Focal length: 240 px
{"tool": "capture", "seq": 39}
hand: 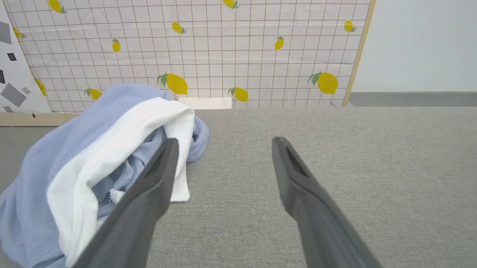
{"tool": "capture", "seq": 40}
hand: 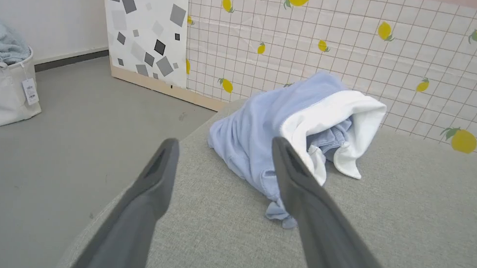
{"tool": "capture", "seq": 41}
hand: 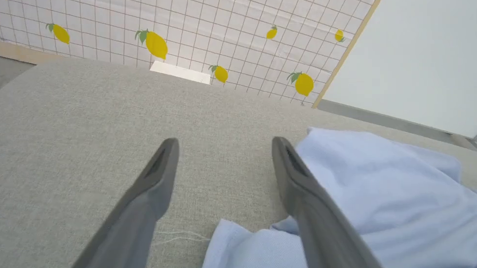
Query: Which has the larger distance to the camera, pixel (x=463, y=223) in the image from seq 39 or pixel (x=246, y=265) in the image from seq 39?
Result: Pixel (x=463, y=223) in the image from seq 39.
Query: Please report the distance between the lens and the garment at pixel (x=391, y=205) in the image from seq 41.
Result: 25.2 cm.
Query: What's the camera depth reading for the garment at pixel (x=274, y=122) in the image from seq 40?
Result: 28.6 cm.
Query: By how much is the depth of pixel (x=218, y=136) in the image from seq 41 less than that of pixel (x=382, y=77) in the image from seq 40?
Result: 55.6 cm.
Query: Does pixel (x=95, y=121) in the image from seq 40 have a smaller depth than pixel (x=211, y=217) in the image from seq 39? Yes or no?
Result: No.
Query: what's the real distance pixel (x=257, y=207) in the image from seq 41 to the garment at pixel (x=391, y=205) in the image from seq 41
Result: 13.4 cm.
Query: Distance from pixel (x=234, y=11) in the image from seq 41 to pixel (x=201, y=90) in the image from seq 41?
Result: 48.6 cm.
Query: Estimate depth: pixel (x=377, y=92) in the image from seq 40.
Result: 87.4 cm.
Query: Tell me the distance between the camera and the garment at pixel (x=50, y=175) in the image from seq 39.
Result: 19.8 cm.
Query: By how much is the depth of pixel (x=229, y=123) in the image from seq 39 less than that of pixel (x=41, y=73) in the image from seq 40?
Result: 91.0 cm.
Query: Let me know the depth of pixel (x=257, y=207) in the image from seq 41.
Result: 23.4 cm.
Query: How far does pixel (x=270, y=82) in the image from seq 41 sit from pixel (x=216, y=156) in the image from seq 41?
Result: 69.3 cm.
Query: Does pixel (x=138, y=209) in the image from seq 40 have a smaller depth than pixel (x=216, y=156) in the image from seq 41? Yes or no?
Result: Yes.
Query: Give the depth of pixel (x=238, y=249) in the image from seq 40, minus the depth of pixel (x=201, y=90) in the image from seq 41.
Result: -15.1 cm.
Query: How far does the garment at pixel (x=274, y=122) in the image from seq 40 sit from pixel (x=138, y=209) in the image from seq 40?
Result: 22.8 cm.
